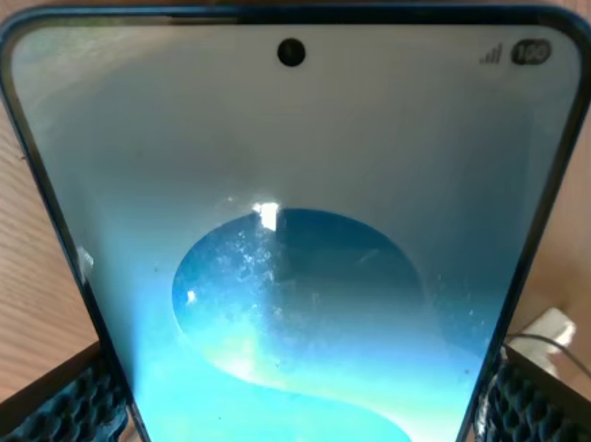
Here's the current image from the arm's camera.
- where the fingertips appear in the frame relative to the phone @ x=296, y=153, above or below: below
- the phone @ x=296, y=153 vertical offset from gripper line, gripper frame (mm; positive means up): 52
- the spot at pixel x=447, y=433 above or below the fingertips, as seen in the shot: below
